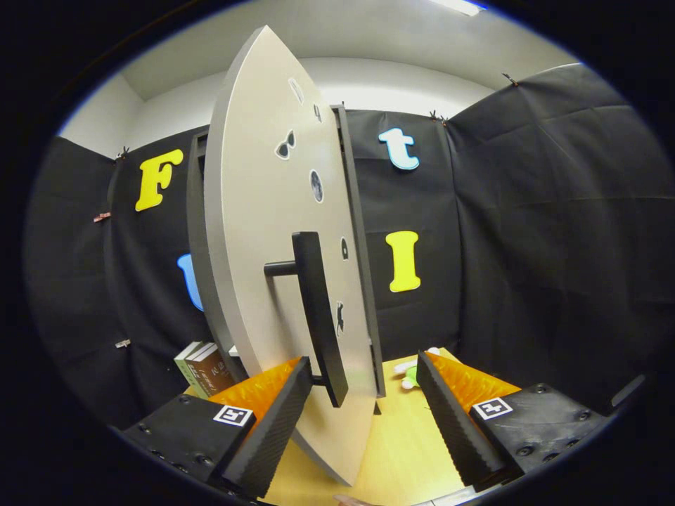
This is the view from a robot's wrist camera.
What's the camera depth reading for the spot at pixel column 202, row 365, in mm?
510

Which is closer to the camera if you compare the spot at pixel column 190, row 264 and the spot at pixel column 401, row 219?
spot at pixel column 190, row 264

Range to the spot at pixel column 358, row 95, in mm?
1048

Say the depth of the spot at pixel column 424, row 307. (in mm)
1086

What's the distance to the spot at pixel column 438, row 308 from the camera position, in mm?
1100

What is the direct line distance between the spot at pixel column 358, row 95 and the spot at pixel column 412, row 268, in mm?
1187

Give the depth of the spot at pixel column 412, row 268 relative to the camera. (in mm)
1069

